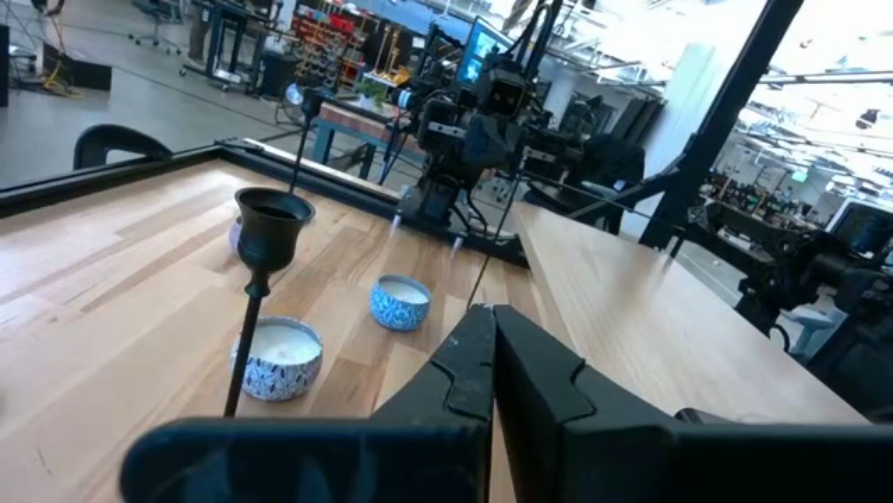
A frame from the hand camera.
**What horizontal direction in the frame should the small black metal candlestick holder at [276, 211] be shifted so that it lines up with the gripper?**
right

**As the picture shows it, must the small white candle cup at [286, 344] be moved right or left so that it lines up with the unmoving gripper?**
right

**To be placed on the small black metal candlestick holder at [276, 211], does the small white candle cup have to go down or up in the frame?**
up

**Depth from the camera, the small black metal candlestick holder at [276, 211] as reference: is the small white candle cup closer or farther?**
farther

